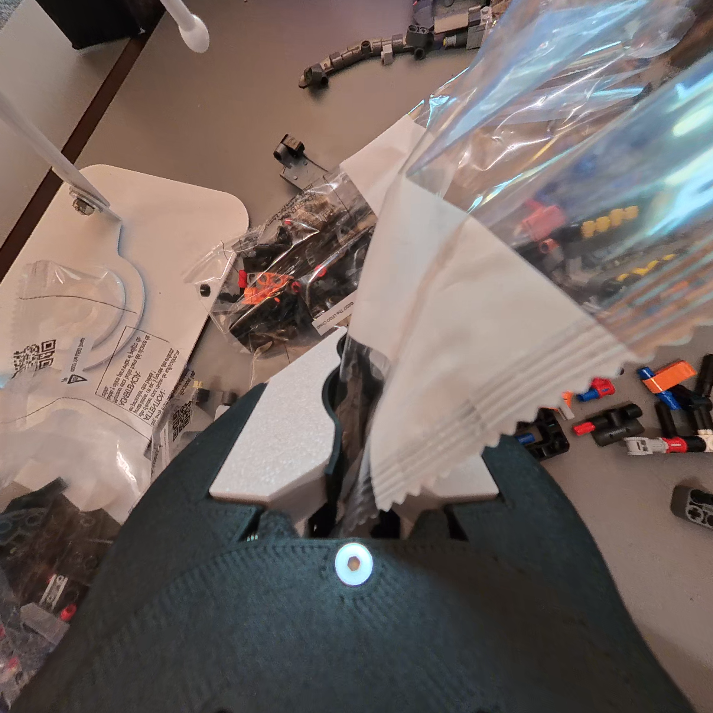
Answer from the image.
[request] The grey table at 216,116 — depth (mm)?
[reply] Depth: 243 millimeters.
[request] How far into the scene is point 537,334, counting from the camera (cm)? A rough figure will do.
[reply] Close to 5 centimeters.
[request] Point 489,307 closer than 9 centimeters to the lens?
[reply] Yep.
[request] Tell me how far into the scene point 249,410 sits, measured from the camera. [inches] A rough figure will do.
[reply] It's 3 inches away.
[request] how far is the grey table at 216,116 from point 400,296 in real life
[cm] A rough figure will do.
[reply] Around 28 centimeters.
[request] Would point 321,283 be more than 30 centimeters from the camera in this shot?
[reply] Nope.
